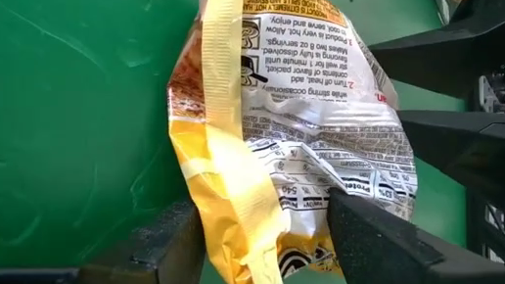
How far are the pincers' tips from the pale multicoloured Maruchan packet?
Something like 2.7 cm.
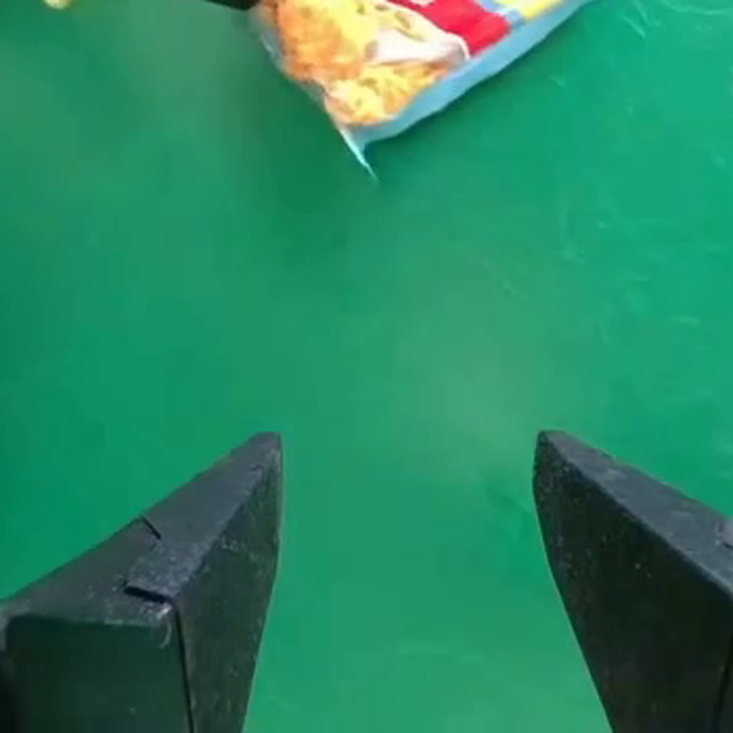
How far are the pincers' tips from the pale multicoloured Maruchan packet?
Something like 17.0 cm.
